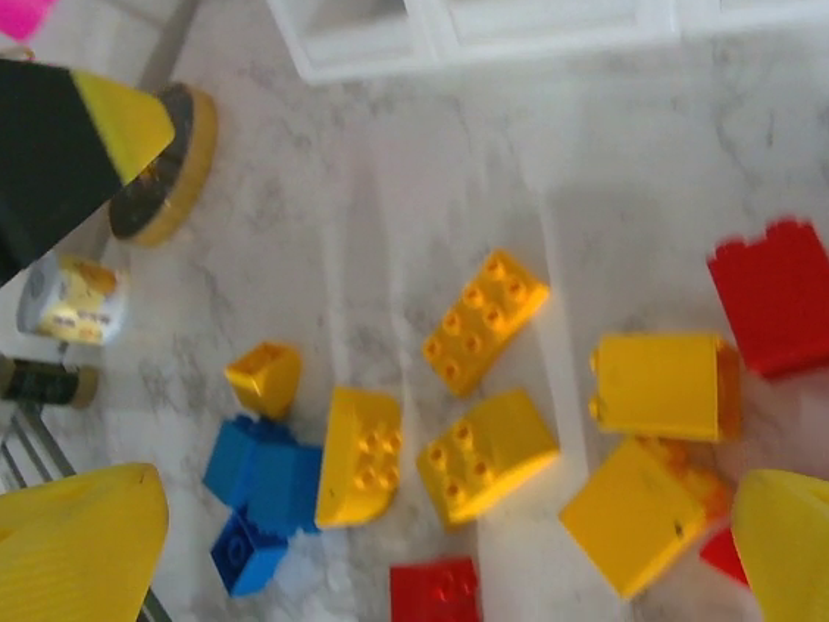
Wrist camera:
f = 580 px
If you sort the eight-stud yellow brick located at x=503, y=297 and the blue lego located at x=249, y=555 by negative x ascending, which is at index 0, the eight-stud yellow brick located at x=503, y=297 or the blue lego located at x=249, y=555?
the eight-stud yellow brick
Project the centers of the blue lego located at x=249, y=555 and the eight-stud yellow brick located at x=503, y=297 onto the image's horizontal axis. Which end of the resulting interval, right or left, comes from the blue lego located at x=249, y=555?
left
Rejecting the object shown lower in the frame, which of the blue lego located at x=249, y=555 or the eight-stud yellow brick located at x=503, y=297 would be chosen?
the eight-stud yellow brick
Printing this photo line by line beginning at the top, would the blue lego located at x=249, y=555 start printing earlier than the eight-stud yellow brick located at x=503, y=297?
no
